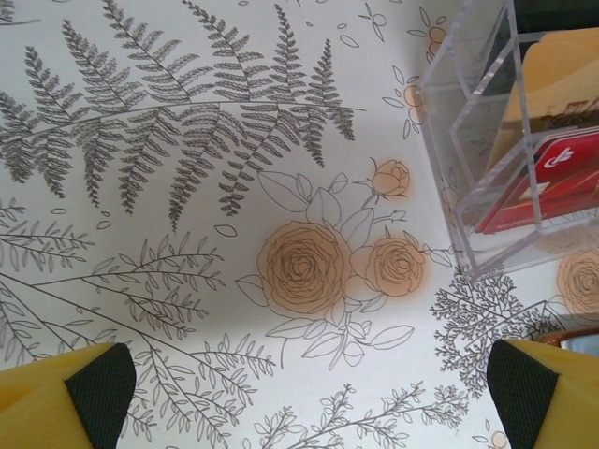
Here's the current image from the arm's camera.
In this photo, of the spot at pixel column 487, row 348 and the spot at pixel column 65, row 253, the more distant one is the spot at pixel column 487, row 348.
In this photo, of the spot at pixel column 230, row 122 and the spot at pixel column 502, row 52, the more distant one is the spot at pixel column 230, row 122.
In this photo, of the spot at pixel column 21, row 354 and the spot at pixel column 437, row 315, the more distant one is the spot at pixel column 437, row 315.
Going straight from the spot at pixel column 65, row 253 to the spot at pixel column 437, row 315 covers 16 centimetres.
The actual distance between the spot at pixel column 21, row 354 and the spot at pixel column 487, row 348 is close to 19 centimetres.
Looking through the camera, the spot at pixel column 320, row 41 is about 17 centimetres away.
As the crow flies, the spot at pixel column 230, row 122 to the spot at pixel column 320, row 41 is 6 centimetres.
